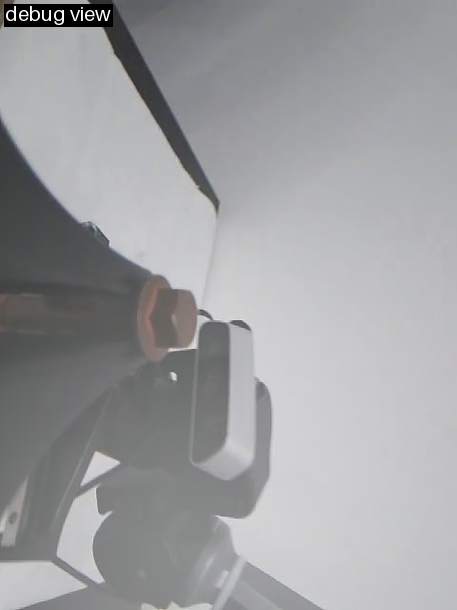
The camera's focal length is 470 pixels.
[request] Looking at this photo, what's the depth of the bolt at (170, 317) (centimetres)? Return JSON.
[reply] {"answer_cm": 10.1}
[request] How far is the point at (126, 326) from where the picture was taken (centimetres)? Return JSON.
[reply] {"answer_cm": 9.9}
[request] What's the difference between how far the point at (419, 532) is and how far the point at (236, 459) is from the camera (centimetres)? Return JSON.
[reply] {"answer_cm": 38.3}
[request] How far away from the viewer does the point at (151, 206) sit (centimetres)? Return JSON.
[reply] {"answer_cm": 64.4}
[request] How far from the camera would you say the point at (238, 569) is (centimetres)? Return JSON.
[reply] {"answer_cm": 30.3}
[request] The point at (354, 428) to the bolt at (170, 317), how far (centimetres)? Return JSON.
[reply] {"answer_cm": 60.3}
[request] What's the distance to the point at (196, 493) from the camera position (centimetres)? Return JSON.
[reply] {"answer_cm": 26.9}
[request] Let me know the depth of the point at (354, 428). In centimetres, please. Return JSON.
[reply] {"answer_cm": 65.7}
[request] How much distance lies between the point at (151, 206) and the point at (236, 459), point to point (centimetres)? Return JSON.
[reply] {"answer_cm": 50.0}
